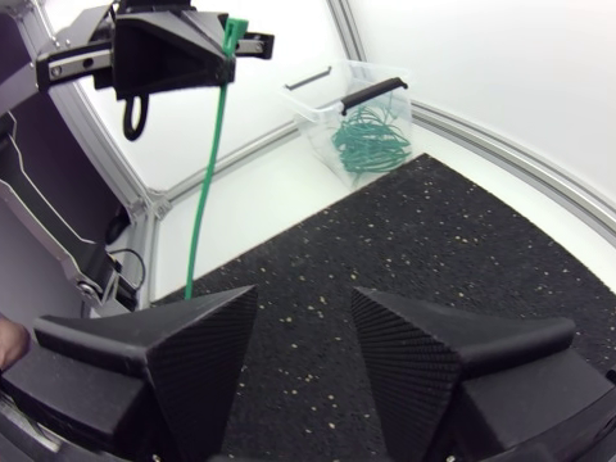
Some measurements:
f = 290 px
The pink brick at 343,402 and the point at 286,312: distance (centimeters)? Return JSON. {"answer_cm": null}
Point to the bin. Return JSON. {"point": [361, 114]}
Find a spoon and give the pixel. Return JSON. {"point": null}
